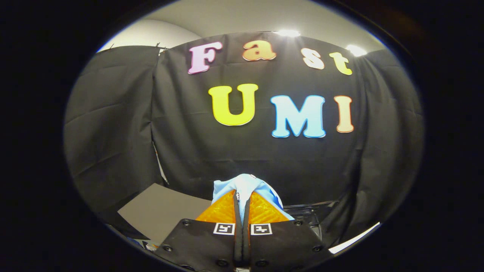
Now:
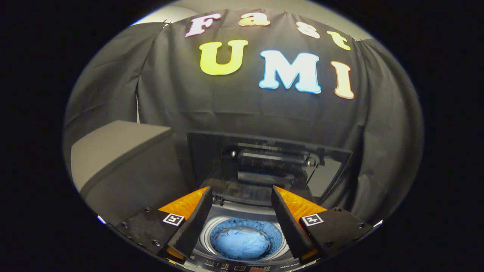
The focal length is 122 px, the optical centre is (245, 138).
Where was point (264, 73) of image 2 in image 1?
[276, 123]
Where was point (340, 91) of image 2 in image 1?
[341, 127]
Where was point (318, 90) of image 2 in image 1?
[323, 134]
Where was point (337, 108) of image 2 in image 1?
[338, 143]
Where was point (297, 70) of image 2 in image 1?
[304, 116]
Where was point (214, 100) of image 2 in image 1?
[233, 150]
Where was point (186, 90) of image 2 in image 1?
[204, 140]
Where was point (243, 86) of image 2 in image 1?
[258, 136]
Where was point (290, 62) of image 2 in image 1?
[299, 109]
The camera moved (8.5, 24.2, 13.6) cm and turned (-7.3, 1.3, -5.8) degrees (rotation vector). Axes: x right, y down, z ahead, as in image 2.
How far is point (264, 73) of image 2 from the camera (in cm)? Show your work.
Same point in image 1: (276, 123)
Lens distortion: too large to triangulate
Depth: about 60.5 cm
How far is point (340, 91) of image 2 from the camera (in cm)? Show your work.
Same point in image 1: (341, 127)
Lens distortion: too large to triangulate
Depth: about 52.0 cm
